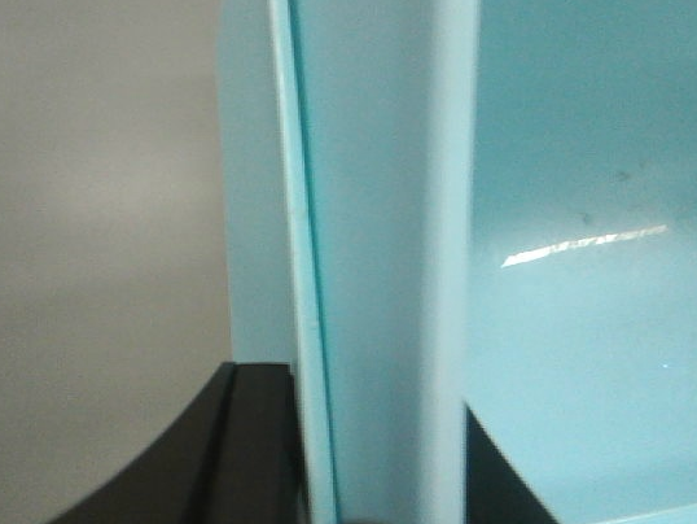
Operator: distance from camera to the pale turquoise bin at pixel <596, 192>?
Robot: 21.0 cm
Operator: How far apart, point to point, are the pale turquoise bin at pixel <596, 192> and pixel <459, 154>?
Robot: 16.2 cm
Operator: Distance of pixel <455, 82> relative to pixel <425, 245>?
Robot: 1.7 cm
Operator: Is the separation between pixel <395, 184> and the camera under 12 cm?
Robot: Yes
